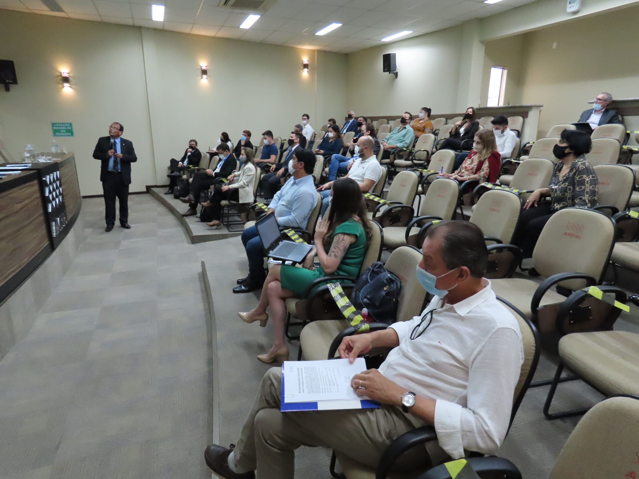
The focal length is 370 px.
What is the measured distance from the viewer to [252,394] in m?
1.94

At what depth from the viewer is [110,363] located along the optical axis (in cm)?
236

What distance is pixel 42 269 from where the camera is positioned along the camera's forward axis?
320 cm

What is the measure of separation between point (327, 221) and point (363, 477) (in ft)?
4.64

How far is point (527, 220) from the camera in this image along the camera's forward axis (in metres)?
2.93

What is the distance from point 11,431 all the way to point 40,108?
7.53 m

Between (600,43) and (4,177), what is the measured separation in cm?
895

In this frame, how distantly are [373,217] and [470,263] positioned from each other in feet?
7.60

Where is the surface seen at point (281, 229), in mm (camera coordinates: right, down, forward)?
(-313, -85, 3049)

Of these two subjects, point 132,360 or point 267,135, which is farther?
point 267,135

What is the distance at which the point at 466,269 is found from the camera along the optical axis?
3.52 feet

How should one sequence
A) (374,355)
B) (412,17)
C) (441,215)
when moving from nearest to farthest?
1. (374,355)
2. (441,215)
3. (412,17)

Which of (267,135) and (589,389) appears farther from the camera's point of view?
(267,135)

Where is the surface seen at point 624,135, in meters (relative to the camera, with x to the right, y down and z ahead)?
(3.39, -1.15, 4.15)

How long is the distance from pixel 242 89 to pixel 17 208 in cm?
711

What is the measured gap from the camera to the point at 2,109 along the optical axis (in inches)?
276

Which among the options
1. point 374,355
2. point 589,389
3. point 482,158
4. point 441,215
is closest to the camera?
point 374,355

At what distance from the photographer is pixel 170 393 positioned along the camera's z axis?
209 cm

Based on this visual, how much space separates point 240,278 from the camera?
338 cm

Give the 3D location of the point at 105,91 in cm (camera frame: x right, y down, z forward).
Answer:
(-440, -304, 768)

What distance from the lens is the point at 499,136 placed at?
4.91m

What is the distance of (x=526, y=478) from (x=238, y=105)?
9.19m
